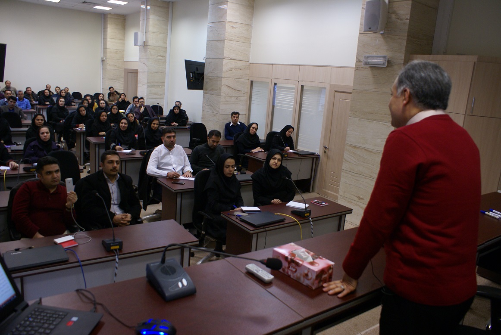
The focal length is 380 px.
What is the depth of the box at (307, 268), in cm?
162.6
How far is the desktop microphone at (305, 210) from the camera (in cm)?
396.0
